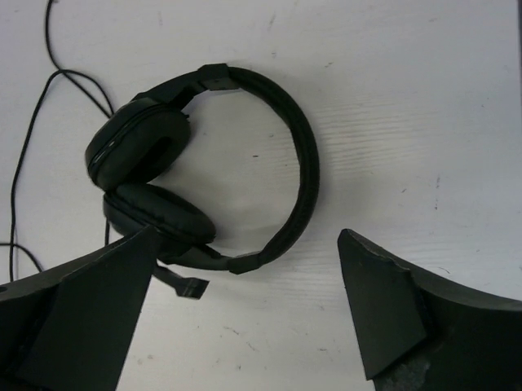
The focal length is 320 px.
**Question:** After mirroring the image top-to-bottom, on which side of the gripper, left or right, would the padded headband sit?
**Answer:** Left

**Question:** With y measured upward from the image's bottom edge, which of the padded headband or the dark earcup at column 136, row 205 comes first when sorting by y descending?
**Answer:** The padded headband

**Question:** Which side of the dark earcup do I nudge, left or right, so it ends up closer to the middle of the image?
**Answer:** Left

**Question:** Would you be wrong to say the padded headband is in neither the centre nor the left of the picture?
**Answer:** Yes

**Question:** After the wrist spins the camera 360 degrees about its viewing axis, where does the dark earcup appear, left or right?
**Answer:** Left

